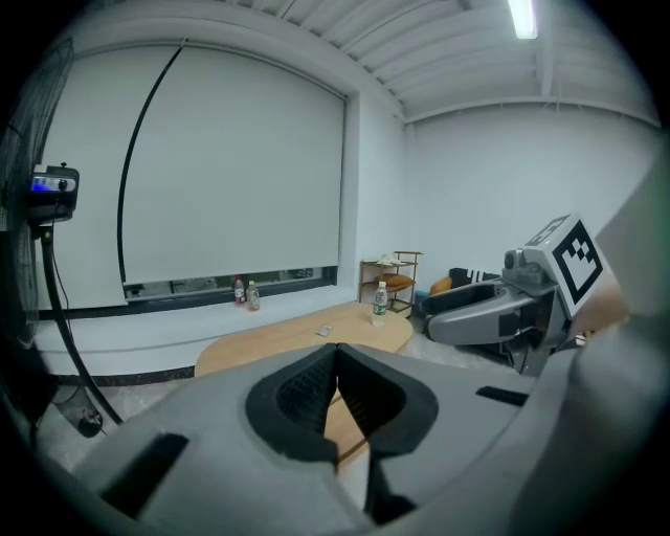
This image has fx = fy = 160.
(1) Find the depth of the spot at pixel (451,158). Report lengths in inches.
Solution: 59.1 in.
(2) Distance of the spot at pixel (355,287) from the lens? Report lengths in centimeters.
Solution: 155.4 cm.
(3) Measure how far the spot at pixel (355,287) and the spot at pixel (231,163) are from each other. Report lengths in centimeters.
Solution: 146.2 cm.
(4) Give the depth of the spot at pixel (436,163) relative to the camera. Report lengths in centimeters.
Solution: 165.7 cm.
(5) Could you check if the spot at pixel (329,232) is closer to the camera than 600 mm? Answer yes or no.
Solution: No.
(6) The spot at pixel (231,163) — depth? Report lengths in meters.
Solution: 0.853 m.
